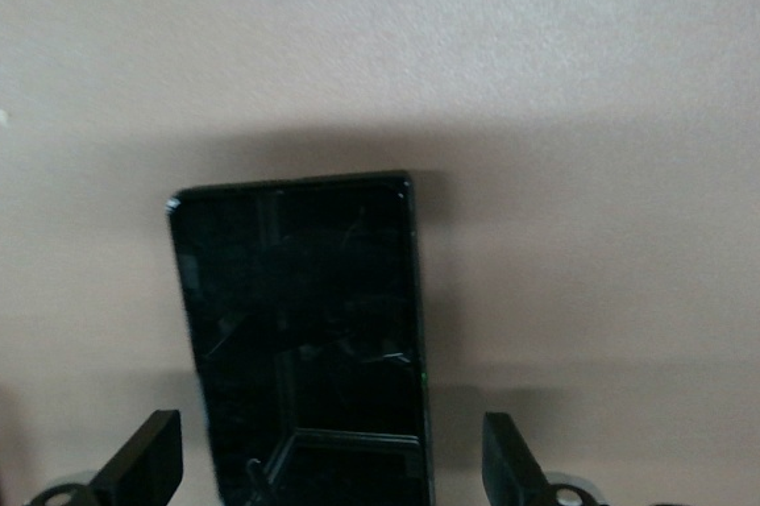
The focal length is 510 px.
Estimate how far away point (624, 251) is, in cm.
14.4
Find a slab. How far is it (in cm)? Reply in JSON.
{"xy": [302, 357], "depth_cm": 13.7}
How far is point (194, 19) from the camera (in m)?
0.141
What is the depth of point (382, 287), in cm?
12.9
